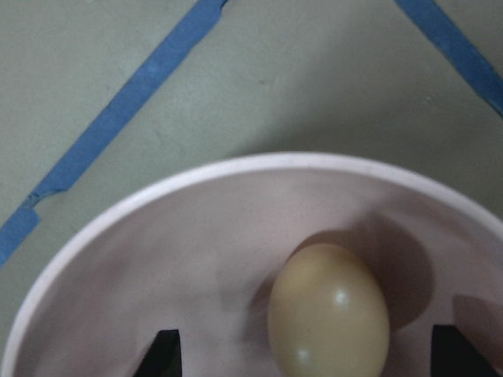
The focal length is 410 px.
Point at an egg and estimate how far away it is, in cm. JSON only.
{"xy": [328, 318], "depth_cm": 13.7}
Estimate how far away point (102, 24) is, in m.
0.147
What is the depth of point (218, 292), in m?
0.163
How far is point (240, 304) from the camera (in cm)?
16.6
